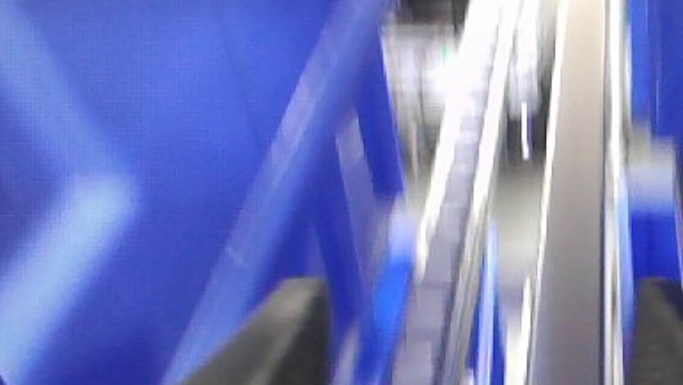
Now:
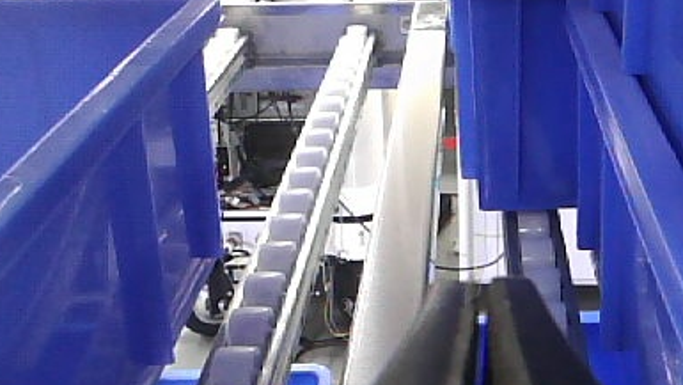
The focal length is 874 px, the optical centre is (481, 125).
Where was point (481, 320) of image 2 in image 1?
on the gripper
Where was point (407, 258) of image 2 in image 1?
[582, 217]
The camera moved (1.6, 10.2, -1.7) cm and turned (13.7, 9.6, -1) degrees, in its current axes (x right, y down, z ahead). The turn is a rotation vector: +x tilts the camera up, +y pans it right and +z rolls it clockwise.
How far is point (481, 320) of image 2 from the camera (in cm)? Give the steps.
Match in image 1: it moves with the camera, so can't triangulate
Estimated depth ≈ 10.5 cm
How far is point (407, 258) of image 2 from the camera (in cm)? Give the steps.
Match in image 1: (582, 217)
Lens distortion: small
Corrected for the turn = (582, 217) rotated by (-13.7, -9.6, 1) degrees = (432, 438)
Shift in y = 438 − 258 = 180 px
Pixels from centre = 438 − 125 = 313 px
Depth = (focal length × move down − pixels from centre × move ahead) ÷ shift = (874 × 10.2 − 313 × (-1.7)) ÷ 180 = (8914.8 − (-532.1)) ÷ 180 = 9446.9 ÷ 180 = 52.5 cm
